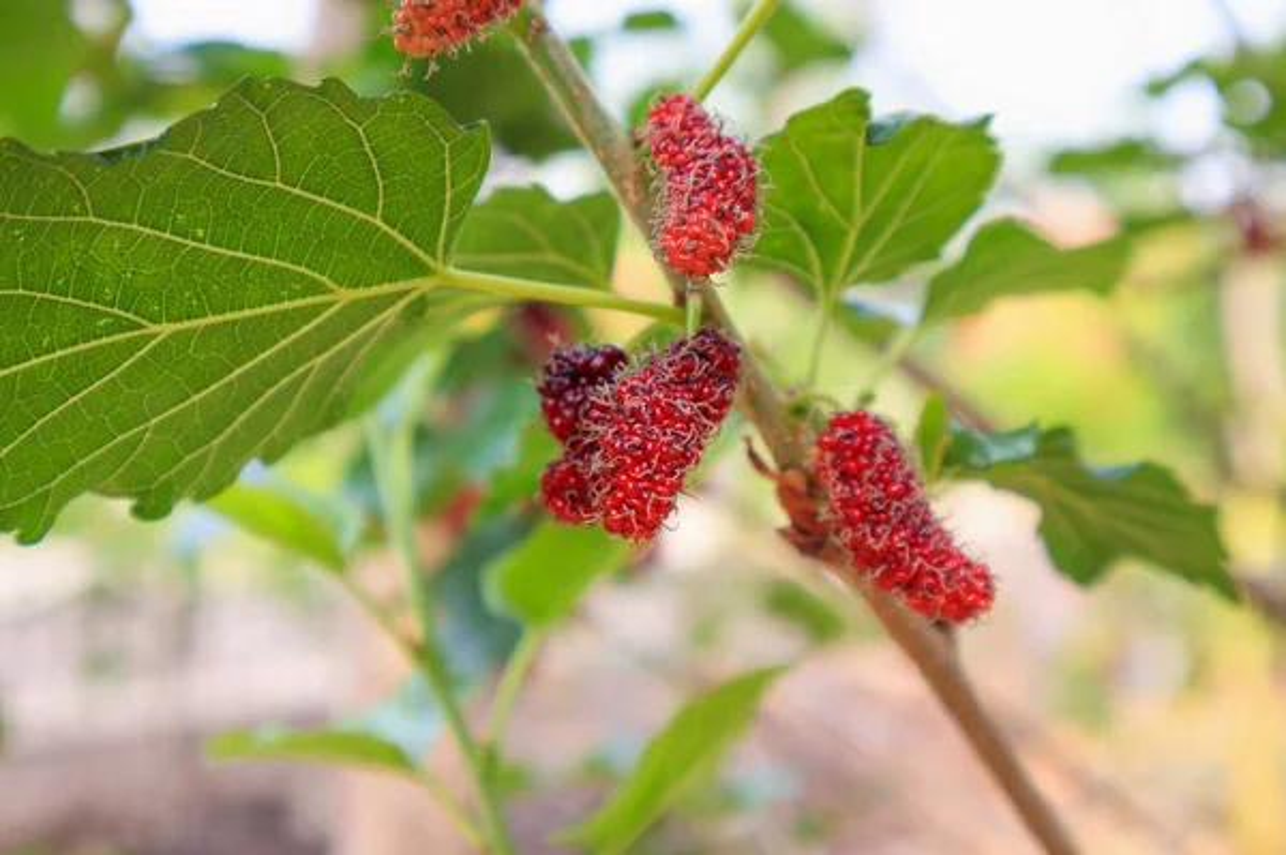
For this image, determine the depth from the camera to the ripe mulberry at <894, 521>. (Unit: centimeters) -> Roughly 18.4 cm from the viewpoint.
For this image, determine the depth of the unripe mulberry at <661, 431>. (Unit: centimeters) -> Roughly 17.1 cm from the viewpoint.
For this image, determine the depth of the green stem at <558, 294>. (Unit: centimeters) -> Roughly 18.5 cm from the viewpoint.
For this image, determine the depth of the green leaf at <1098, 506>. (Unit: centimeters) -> Roughly 22.7 cm from the viewpoint.
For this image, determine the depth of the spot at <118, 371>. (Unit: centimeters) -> Roughly 17.6 cm from the viewpoint.
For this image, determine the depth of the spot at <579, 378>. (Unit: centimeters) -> Roughly 18.9 cm from the viewpoint.
